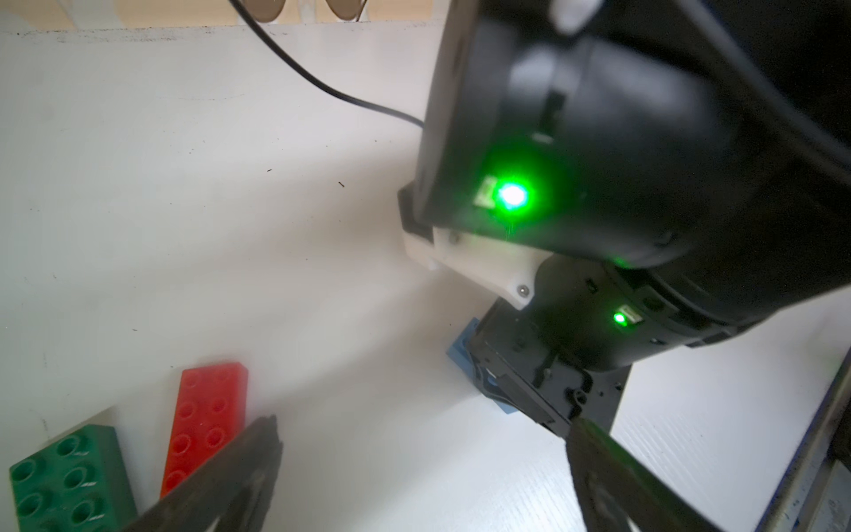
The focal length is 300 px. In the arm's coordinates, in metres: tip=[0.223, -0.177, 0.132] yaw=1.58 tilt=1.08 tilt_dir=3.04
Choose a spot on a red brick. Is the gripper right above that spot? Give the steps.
Red brick: pixel (208, 424)
Where the gripper would land: (386, 457)
Gap right in the image ≈ -0.105 m
Gap up in the image ≈ 0.013 m
Image right, in the arm's axes = (cos(yaw), sin(yaw)) = (cos(1.58), sin(1.58)) = (-0.009, 1.000)
Image up, in the arm's axes = (-sin(yaw), cos(yaw)) = (-1.000, -0.009)
Move = gap right × image right + gap up × image up = -0.105 × (-0.009, 1.000) + 0.013 × (-1.000, -0.009) = (-0.012, -0.105) m
New position = tip + move = (0.223, -0.177) + (-0.012, -0.105) = (0.211, -0.282) m
Distance to move = √((-0.012)² + (-0.105)²) = 0.106 m
Lined up (within 0.02 m)? 0.106 ≥ 0.02, so no
